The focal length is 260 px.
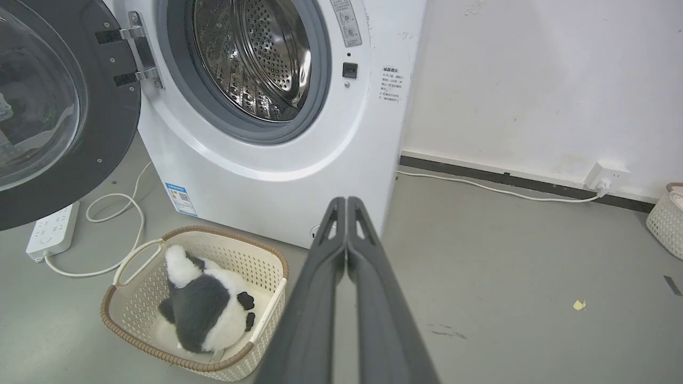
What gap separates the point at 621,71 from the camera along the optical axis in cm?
67.5

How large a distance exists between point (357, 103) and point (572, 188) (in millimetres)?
927

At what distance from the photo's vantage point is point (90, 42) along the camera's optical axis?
0.41 meters

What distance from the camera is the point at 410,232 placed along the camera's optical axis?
78.7 cm

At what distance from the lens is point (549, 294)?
2.086ft

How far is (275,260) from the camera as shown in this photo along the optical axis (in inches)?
21.14

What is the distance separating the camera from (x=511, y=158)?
2.980 feet

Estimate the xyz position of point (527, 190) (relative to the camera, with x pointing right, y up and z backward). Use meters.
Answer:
(0.685, -0.003, -0.946)

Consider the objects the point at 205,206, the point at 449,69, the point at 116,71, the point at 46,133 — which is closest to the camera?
the point at 46,133

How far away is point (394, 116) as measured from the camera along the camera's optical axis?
0.40 meters

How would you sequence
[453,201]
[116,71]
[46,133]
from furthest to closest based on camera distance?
1. [453,201]
2. [116,71]
3. [46,133]

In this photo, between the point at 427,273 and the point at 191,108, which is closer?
the point at 191,108

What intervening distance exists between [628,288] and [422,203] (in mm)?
574

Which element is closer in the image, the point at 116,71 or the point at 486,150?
the point at 116,71

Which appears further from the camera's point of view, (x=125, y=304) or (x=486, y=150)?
(x=486, y=150)

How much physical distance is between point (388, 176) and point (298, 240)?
319mm

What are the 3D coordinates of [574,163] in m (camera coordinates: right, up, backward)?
(0.788, 0.088, -0.857)

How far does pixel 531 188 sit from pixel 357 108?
85.5 cm

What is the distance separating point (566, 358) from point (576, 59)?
0.76 metres

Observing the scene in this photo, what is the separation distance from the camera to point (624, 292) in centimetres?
63.4

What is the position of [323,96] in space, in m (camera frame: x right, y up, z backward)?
(-0.028, 0.156, -0.437)

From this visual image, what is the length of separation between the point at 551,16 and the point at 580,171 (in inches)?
20.44

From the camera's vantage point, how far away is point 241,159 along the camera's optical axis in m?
0.58
